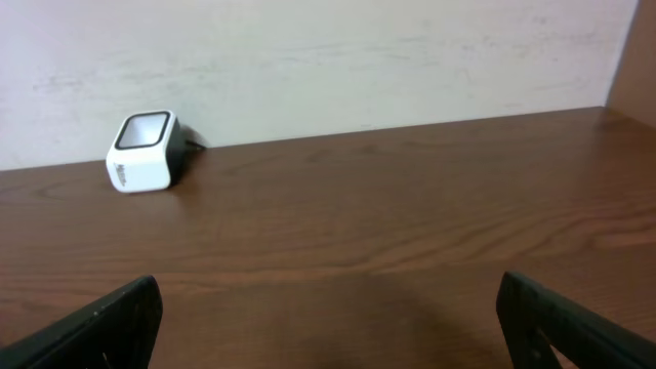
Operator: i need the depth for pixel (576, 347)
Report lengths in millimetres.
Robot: 68 millimetres
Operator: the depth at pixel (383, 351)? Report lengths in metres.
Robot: 0.246 metres
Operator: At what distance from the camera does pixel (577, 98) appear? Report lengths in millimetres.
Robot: 597 millimetres
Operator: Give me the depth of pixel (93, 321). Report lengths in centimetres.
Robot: 7.0 centimetres
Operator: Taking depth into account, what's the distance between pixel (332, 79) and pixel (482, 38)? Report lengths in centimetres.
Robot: 25.1 centimetres
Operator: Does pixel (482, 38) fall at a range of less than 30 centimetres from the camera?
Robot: No
